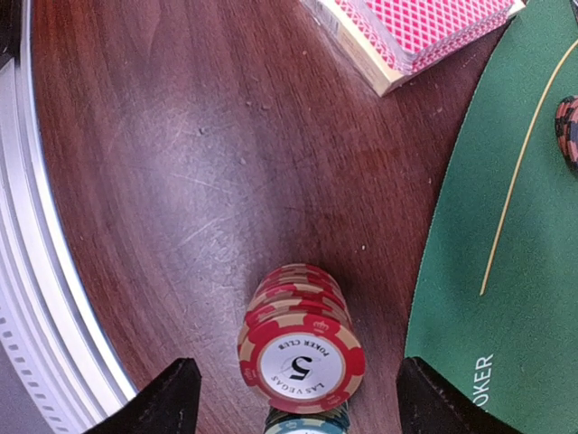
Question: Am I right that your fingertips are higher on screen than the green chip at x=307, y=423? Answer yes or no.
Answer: yes

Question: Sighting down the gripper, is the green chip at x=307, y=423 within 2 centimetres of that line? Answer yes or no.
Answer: no

